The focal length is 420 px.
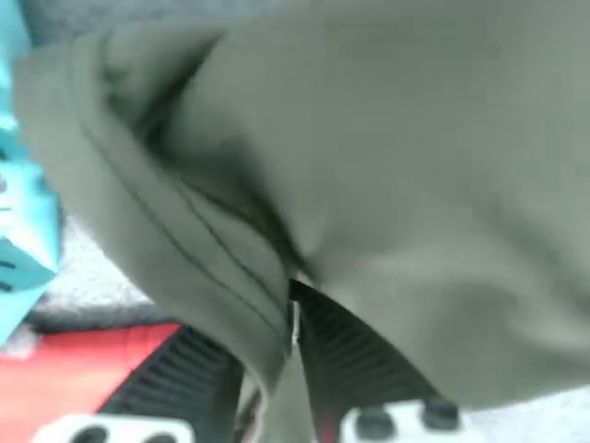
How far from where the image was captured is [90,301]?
145 millimetres

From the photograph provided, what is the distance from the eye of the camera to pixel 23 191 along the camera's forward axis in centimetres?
11.2

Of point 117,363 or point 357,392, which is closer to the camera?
point 357,392

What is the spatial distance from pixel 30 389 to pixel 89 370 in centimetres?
2.3

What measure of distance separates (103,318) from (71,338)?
1.2cm

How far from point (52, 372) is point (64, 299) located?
26 mm

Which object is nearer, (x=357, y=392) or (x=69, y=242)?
(x=357, y=392)

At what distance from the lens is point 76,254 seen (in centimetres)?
13.3

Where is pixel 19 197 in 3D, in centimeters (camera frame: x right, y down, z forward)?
(-7.1, -0.6, 11.2)

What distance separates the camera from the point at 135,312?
150mm

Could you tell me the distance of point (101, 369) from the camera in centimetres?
14.8

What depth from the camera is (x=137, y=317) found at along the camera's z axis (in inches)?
5.97

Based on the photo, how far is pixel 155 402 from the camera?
0.280 ft

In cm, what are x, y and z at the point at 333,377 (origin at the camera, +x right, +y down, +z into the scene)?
(1.0, 3.4, 9.1)

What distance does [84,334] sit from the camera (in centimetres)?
15.1

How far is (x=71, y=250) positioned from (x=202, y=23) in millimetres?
79
